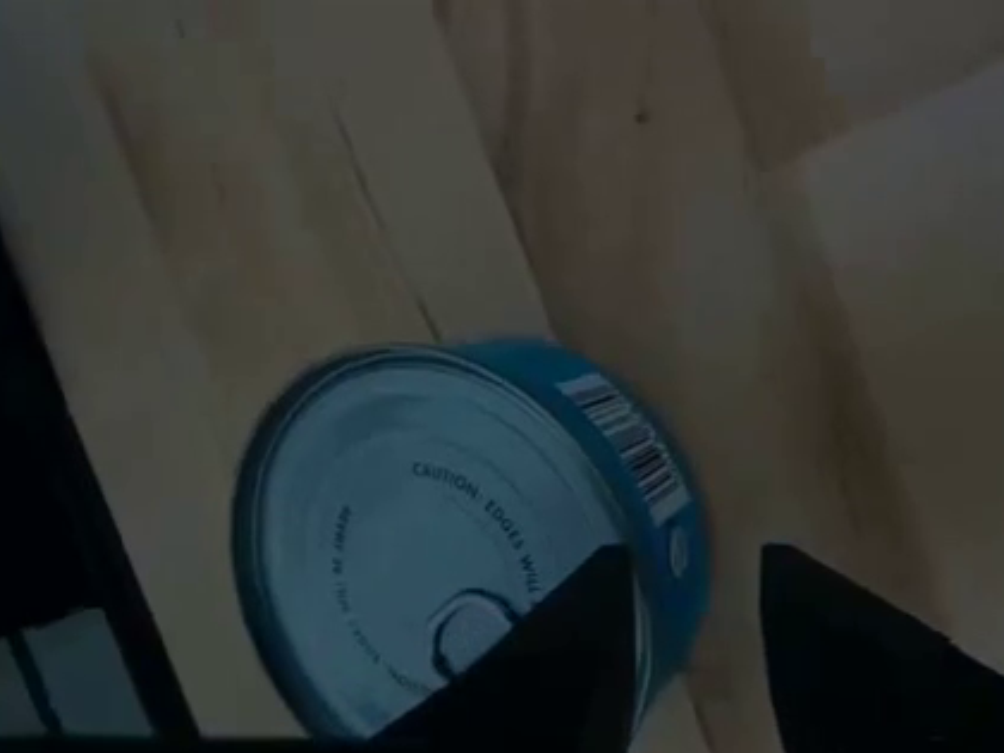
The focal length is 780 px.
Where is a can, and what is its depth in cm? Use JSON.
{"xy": [452, 464], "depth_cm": 12.2}
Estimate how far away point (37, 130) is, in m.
0.195
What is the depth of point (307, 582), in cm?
13.9
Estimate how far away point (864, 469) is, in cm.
13.0
